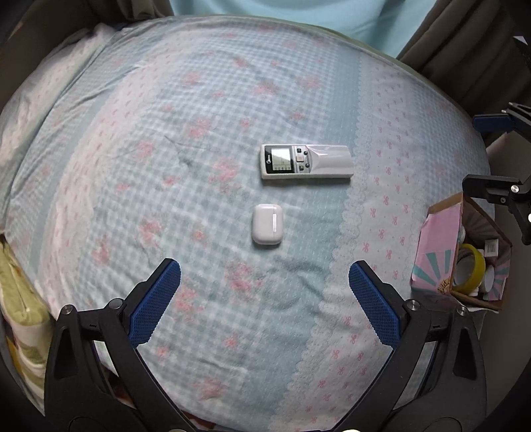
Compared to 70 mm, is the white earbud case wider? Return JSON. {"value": false}
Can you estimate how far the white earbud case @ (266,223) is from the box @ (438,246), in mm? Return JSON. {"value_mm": 309}
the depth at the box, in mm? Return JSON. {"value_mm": 256}
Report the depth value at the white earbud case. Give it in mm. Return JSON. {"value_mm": 303}
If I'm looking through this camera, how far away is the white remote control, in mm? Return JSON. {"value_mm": 330}
